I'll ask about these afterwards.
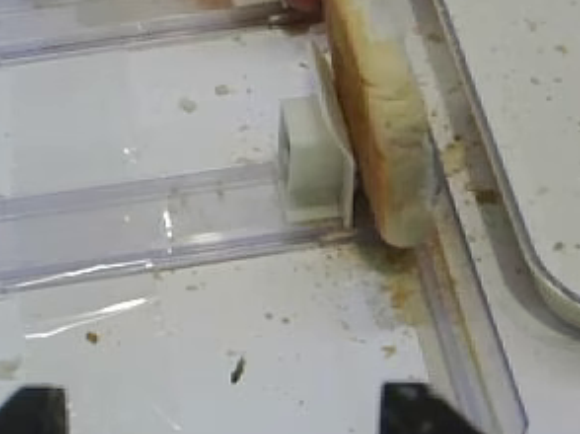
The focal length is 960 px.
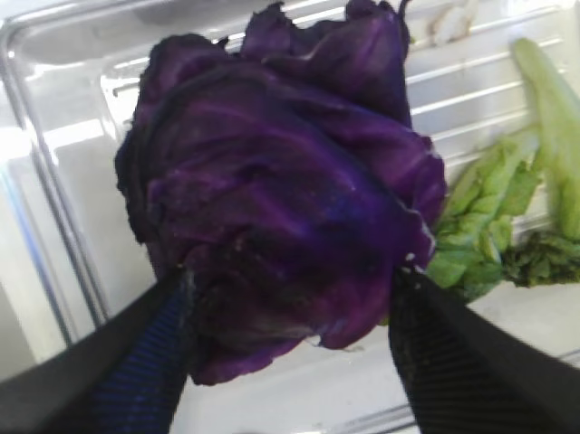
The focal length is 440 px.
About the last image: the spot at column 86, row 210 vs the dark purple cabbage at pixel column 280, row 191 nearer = the dark purple cabbage at pixel column 280, row 191
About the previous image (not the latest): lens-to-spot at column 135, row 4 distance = 387 mm
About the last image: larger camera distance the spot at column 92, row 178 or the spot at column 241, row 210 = the spot at column 92, row 178
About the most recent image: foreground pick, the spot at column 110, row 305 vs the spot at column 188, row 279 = the spot at column 188, row 279
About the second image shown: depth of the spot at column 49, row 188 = 157 mm
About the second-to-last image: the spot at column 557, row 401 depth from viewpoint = 295 mm
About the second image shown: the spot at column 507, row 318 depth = 185 mm
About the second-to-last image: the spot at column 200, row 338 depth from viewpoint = 305 mm
